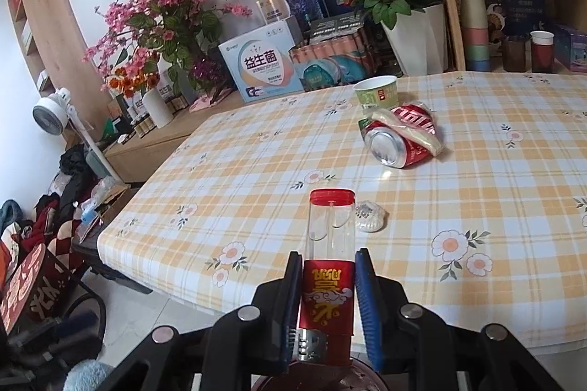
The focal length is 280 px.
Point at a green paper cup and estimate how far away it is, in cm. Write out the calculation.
Location: (376, 92)
Opposite edges: (357, 98), (397, 89)
Size in the image = sqrt((397 - 357)**2 + (98 - 89)**2) = 41 px
Physical size ~ 7.4 cm
Depth = focal length * physical size / size in the image = 280 * 7.4 / 41 = 50.5 cm
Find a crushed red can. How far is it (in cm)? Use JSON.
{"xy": [401, 140], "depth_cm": 34.8}
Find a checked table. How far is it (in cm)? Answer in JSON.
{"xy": [534, 218], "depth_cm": 25.1}
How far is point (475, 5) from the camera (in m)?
0.480
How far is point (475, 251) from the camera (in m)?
0.253
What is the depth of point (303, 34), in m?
0.797
